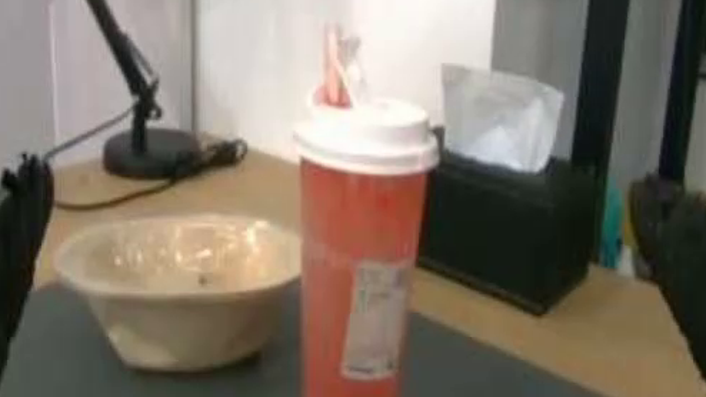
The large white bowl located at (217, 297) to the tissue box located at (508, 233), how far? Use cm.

32.2

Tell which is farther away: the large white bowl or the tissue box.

tissue box

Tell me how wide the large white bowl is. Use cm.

15.5

